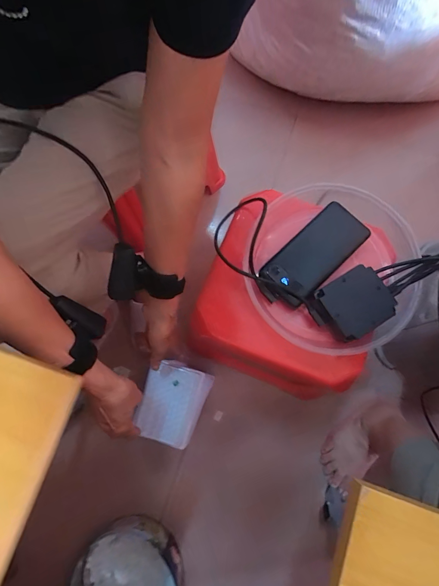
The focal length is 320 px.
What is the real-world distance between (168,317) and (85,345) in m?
0.118

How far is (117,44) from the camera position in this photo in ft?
1.065

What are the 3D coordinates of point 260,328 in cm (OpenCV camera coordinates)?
(5.9, 5.0, 44.9)

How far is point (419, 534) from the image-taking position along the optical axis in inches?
7.04

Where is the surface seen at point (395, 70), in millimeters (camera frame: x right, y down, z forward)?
(336, -425, 603)

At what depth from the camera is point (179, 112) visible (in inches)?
10.76

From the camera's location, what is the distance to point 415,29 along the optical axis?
0.537 m

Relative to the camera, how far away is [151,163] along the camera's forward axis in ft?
1.077

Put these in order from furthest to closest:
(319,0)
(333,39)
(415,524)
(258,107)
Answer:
(258,107), (333,39), (319,0), (415,524)

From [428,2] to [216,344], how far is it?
2.137 ft

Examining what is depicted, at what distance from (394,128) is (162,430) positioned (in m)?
0.880

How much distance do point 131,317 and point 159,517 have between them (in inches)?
15.91

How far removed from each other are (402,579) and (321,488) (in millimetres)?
525

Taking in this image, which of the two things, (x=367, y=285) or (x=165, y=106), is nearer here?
(x=165, y=106)

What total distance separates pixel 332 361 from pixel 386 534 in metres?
0.249

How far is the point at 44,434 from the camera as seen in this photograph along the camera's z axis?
0.194 m

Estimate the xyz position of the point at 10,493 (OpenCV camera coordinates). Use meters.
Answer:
(-0.122, 0.117, 0.184)

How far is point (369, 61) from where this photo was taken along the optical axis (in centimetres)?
59.0

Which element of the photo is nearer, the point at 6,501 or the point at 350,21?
the point at 6,501

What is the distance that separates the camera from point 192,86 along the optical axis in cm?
25.7

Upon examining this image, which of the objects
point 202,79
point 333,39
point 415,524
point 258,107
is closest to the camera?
point 415,524

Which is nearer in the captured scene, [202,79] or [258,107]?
[202,79]

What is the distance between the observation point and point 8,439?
0.189 meters
